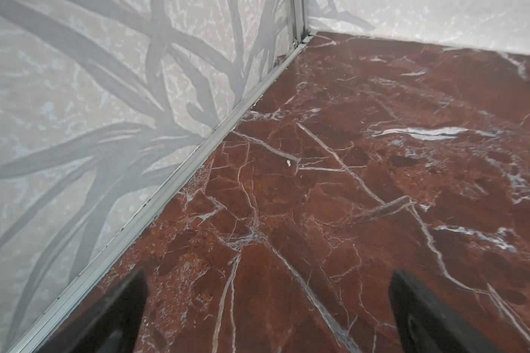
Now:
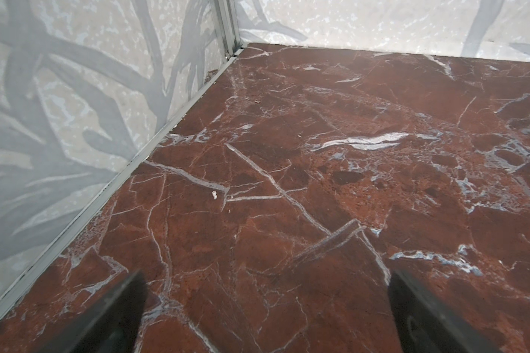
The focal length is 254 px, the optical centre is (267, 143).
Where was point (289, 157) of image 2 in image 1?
[352, 139]
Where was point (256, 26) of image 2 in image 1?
[325, 15]
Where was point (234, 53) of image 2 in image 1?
[302, 40]
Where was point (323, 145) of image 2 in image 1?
[383, 132]
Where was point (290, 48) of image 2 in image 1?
[357, 38]
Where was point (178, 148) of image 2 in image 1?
[257, 123]
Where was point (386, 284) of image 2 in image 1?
[428, 246]
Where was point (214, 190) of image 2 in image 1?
[288, 159]
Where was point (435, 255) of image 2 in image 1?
[475, 232]
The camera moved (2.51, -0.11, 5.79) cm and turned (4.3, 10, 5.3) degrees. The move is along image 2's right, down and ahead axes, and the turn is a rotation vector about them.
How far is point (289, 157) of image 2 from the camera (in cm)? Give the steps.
Match in image 1: (352, 139)
Lens distortion: small
With the camera's turn undone = (352, 139) rotated by (-4.3, -10, -5.3) degrees = (305, 152)
Parallax in x = 305 - 289 = 16 px
Pixels from centre = 305 - 267 = 38 px
Depth = (focal length * move right - pixels from centre * move ahead) / parallax = (254 * 2.51 - 38 * 5.79) / 16 = (637.54 - 220.02) / 16 = 417.52 / 16 = 26.1 cm
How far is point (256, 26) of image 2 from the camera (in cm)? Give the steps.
Match in image 1: (325, 15)
Lens distortion: small, but non-square pixels can throw off triangulation
Estimated depth ~ 46.7 cm
